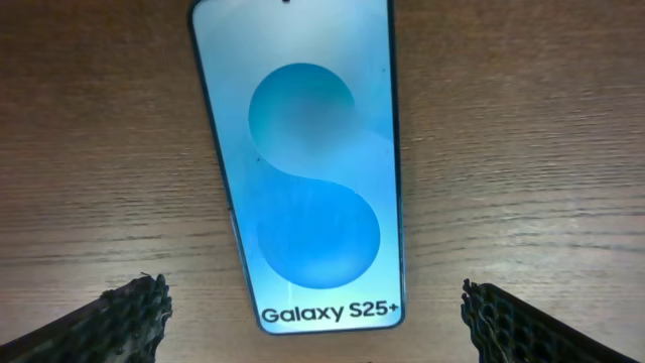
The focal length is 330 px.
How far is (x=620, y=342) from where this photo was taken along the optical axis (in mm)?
177

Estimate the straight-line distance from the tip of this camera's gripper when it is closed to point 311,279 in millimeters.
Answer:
63

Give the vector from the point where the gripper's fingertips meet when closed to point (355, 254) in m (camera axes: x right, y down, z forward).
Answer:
(0.016, 0.000, 0.056)

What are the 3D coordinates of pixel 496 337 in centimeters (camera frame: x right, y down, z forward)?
(4.6, 4.1, 8.5)

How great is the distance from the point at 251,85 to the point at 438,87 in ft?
0.249

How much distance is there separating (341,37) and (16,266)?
0.197 m

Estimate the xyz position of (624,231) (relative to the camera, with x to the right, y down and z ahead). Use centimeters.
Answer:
(14.4, 2.3, 15.4)

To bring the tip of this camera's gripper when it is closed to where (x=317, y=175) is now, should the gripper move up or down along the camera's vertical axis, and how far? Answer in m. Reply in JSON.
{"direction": "up", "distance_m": 0.036}

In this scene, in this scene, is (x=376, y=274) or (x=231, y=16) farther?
(x=376, y=274)

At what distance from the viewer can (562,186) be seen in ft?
0.484

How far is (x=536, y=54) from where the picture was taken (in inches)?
5.09

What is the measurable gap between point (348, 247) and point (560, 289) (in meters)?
0.115

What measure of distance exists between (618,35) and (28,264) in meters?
0.287

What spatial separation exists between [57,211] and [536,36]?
0.739 ft

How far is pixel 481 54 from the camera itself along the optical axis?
0.130 meters

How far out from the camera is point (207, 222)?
0.514ft

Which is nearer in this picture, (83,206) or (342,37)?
(342,37)

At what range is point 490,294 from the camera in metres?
0.089

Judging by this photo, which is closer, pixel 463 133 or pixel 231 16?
pixel 231 16

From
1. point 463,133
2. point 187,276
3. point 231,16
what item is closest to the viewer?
point 231,16

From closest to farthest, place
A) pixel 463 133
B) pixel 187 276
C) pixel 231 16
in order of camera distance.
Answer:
pixel 231 16, pixel 463 133, pixel 187 276

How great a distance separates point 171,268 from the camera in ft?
0.544

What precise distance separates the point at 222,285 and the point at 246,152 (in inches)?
2.99

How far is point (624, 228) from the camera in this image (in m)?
0.154

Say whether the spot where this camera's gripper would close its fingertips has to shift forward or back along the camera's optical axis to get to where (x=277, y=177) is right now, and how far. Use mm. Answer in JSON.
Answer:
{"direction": "forward", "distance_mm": 44}

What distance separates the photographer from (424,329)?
6.92 inches

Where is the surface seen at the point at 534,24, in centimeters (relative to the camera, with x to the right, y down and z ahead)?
(8.2, -6.1, 12.6)
